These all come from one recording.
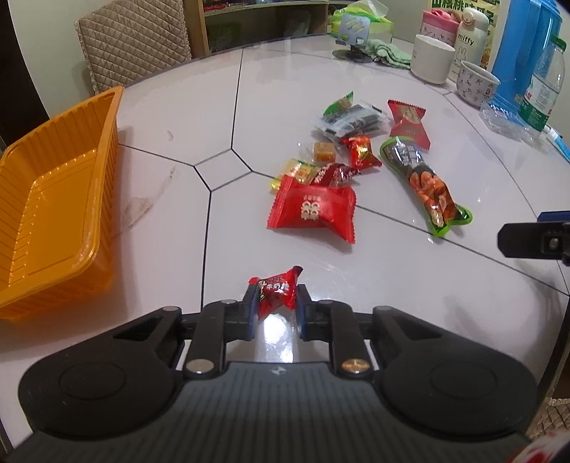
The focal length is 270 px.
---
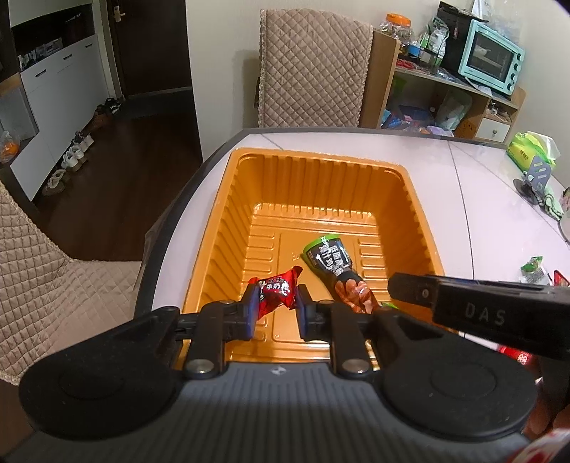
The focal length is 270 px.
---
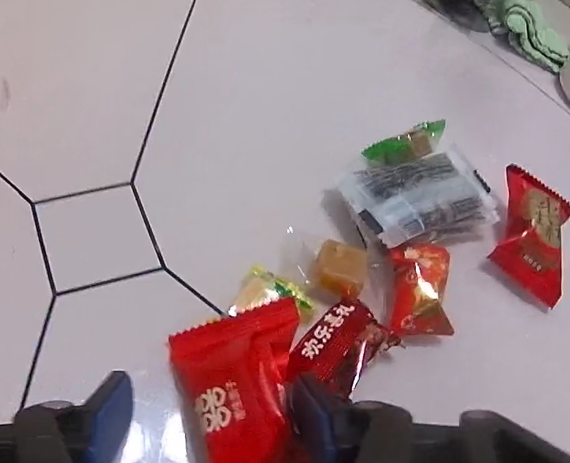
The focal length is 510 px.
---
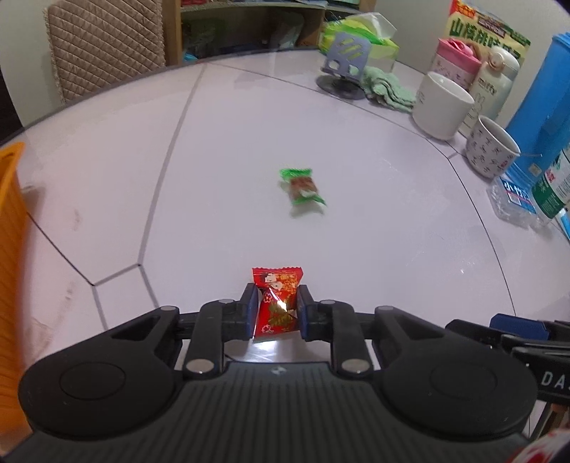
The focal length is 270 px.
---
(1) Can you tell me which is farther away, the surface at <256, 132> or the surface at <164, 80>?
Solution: the surface at <164, 80>
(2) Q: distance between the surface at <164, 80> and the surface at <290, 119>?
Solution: 0.227 m
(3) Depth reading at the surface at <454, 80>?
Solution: 0.337 m
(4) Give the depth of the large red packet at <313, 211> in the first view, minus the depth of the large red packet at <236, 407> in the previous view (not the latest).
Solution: 0.044 m
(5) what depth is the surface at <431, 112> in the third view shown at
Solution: 0.325 m
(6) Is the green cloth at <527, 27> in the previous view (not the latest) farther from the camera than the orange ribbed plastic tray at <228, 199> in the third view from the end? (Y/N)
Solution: Y
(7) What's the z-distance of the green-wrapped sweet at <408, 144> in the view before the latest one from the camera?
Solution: 0.257 m
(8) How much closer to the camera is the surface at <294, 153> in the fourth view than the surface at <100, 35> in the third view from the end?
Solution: 1.387 m
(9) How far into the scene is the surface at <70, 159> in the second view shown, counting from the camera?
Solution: 1.514 m
